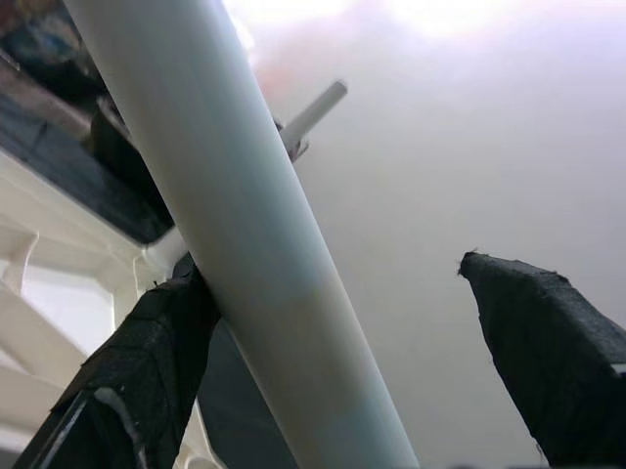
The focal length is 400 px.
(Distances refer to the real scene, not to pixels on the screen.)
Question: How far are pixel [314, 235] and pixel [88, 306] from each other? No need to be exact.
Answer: About 373 millimeters, straight-line.

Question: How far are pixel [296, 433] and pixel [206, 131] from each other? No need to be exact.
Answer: About 73 millimeters, straight-line.

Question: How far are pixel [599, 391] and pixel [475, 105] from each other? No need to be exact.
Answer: About 872 millimeters, straight-line.

